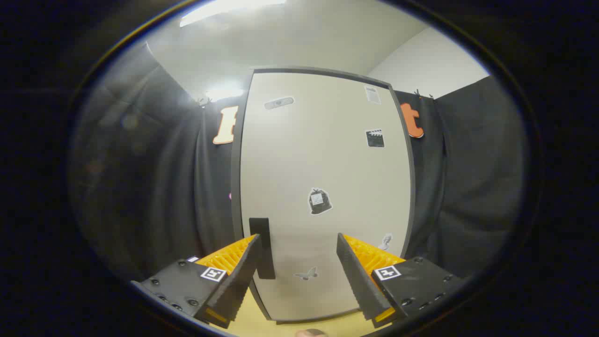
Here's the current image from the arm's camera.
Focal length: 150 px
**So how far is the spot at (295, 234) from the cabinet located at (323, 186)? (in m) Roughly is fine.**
0.11

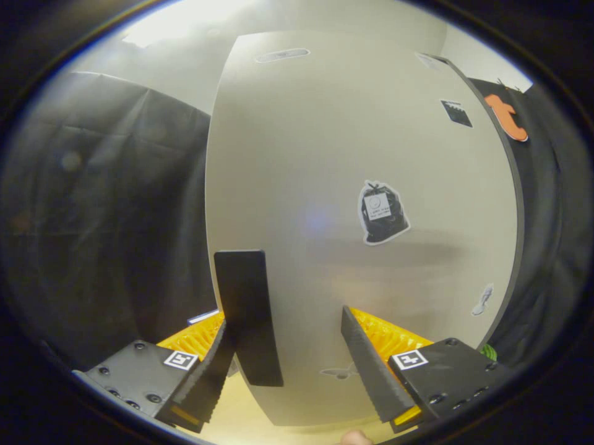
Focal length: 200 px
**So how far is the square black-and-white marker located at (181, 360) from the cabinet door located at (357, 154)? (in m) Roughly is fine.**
0.19

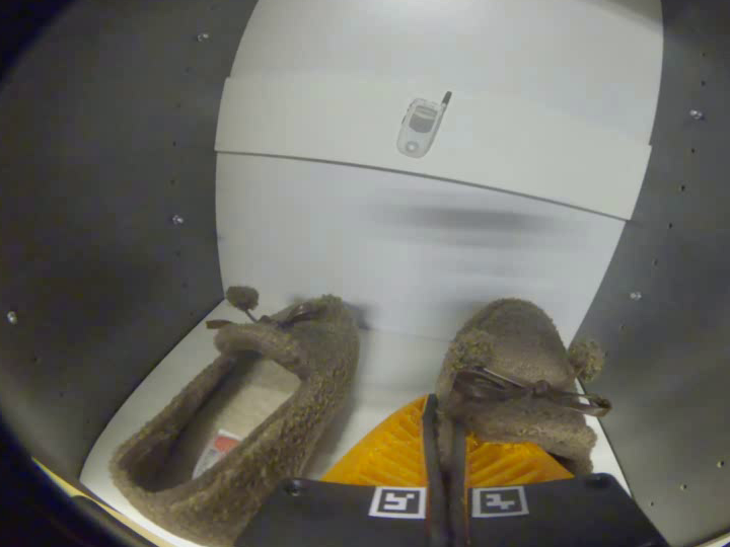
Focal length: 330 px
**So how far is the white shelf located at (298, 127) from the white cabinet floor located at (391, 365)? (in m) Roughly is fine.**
0.22

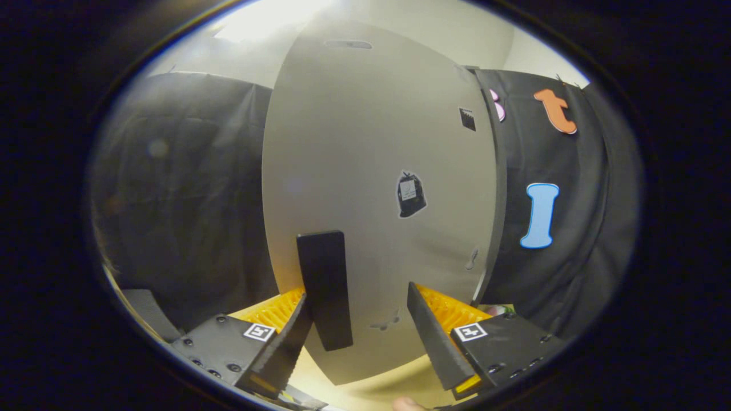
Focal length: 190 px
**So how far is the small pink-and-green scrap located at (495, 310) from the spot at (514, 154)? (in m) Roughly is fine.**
0.71

